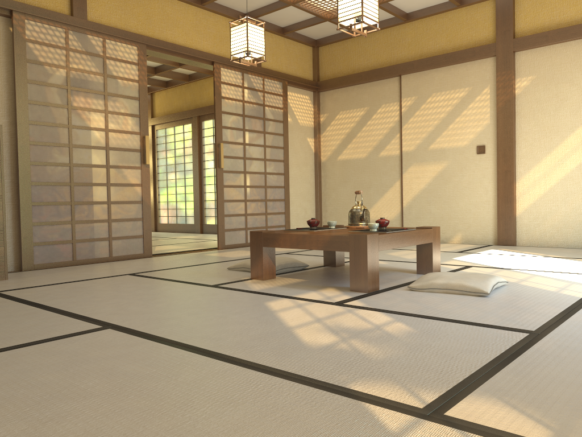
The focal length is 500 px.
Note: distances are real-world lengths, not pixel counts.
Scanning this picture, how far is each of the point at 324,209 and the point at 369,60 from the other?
2253mm

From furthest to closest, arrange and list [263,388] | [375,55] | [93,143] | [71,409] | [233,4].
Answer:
[375,55], [233,4], [93,143], [263,388], [71,409]

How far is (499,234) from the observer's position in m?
5.91

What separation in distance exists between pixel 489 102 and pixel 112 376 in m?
5.60

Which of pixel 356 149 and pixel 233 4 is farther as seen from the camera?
pixel 356 149

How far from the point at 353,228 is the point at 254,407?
2655 mm

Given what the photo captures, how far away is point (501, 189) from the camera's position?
5876mm

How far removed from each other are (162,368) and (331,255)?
2.68m

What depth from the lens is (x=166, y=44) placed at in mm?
5586

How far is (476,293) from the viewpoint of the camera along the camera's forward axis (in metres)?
2.84

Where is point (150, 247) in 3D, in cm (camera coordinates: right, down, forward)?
(-150, 31, 540)

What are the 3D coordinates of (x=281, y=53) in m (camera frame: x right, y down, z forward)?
(-0.14, -2.32, 7.10)

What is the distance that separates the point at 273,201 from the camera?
6847 mm

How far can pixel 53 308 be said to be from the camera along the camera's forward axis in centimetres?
274

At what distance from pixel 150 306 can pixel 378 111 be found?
512 centimetres

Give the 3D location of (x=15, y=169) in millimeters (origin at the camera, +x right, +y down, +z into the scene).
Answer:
(-2446, -437, 4478)

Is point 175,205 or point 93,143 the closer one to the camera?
point 93,143

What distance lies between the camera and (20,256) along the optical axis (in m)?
4.51

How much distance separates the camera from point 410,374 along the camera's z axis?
5.23 ft

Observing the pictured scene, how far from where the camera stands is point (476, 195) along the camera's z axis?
20.2 feet

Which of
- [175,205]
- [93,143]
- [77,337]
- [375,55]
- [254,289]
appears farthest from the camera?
[175,205]

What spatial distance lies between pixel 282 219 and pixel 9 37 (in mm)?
3835

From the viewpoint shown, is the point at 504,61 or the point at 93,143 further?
the point at 504,61
